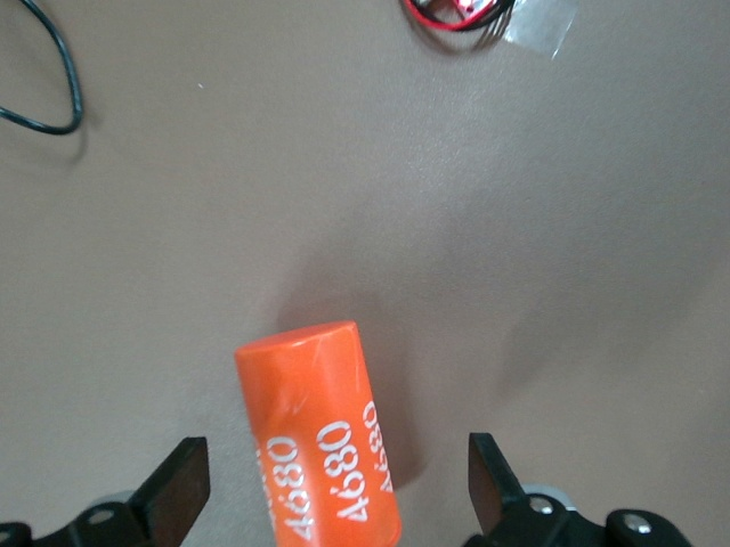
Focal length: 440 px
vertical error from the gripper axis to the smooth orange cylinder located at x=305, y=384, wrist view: 2.9 cm up
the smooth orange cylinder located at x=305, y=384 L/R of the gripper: left
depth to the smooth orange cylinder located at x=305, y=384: 14.4 cm
